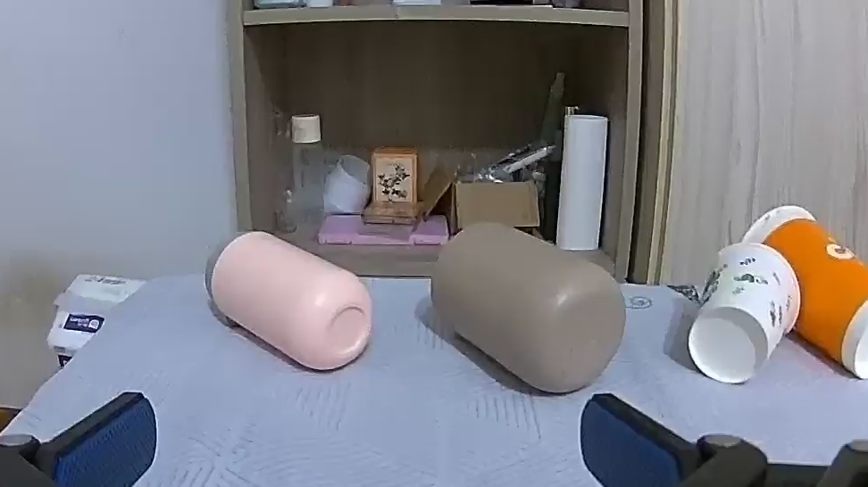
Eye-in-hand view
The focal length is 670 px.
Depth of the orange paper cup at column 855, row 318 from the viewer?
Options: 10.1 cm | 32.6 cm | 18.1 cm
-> 32.6 cm
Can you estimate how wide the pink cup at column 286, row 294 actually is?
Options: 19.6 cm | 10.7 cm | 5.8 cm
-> 5.8 cm
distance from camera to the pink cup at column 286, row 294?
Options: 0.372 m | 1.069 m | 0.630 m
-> 0.372 m
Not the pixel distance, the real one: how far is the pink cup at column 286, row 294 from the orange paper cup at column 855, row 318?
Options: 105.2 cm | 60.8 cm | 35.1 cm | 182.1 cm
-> 35.1 cm
